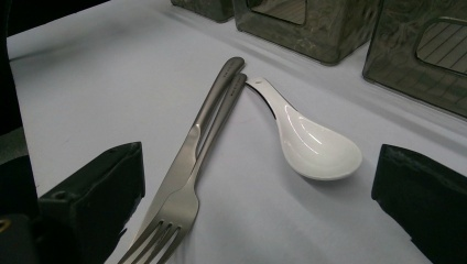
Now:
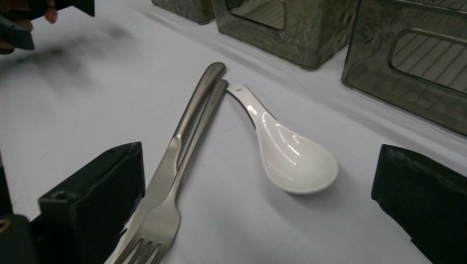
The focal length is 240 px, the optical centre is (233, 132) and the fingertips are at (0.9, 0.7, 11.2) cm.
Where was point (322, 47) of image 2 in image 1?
[342, 43]
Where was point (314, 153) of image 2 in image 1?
[337, 143]
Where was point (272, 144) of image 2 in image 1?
[293, 134]
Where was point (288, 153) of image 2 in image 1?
[310, 143]
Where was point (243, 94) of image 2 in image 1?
[263, 86]
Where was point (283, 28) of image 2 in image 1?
[304, 23]
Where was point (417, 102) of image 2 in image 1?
[444, 96]
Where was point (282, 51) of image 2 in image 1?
[301, 47]
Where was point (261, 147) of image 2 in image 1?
[282, 137]
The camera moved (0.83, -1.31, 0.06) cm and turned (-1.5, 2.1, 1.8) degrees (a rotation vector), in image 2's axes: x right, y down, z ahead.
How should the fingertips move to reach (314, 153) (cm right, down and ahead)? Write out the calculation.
Match in image 1: (337, 143)
Lens distortion: small
Without the rotation = (337, 143) rotated by (1.5, -2.1, -1.8) degrees = (327, 134)
Disparity in y = 134 − 153 = -19 px
Pixels from centre = 134 − 132 = 2 px
Depth = (focal length × move down − pixels from centre × move ahead) / disparity = (240 × (-1.31) − 2 × 0.06) / (-19) = (-314.4 − 0.12) / (-19) = -314.52 / (-19) = 16.6 cm
Right of the camera = (x − centre x) × depth / focal length = (314 − 233) × 16.6 / 240 = 5.6 cm
Down from the camera = (y − centre y) × depth / focal length = (153 − 132) × 16.6 / 240 = 1.5 cm
Offset = (right, down, depth) − fingertips = (5.6, 1.5, 16.6) − (0.9, 0.7, 11.2) = (4.7, 0.8, 5.4) cm
Would the fingertips close on that exact spot? no
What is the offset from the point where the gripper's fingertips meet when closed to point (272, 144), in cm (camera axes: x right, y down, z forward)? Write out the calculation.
Match in image 1: (293, 134)
Lens distortion: small
Without the rotation = (293, 134) rotated by (1.5, -2.1, -1.8) degrees = (284, 126)
Disparity in y = 126 − 144 = -18 px
Pixels from centre = 126 − 132 = -6 px
Depth = (focal length × move down − pixels from centre × move ahead) / disparity = (240 × (-1.31) − (-6) × 0.06) / (-18) = (-314.4 − (-0.36)) / (-18) = -314.04 / (-18) = 17.4 cm
Right of the camera = (x − centre x) × depth / focal length = (272 − 233) × 17.4 / 240 = 2.8 cm
Down from the camera = (y − centre y) × depth / focal length = (144 − 132) × 17.4 / 240 = 0.9 cm
Offset = (right, down, depth) − fingertips = (2.8, 0.9, 17.4) − (0.9, 0.7, 11.2) = (1.9, 0.2, 6.2) cm
Would the fingertips close on that exact spot? no
